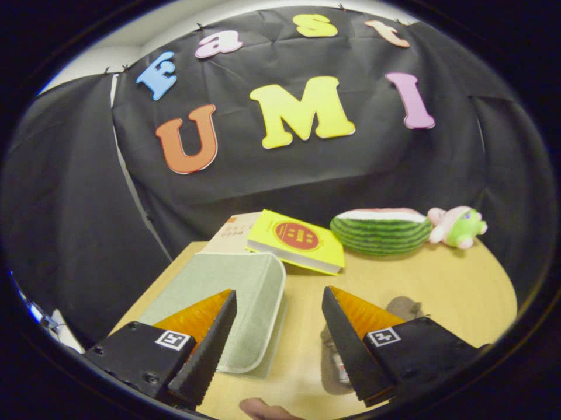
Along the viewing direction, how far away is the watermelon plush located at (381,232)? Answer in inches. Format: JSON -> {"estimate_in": 16.7}
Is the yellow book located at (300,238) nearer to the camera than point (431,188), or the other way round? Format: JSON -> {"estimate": "yellow book located at (300,238)"}
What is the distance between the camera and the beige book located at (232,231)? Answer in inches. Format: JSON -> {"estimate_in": 23.2}
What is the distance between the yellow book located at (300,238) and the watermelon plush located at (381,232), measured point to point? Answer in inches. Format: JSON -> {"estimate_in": 8.6}
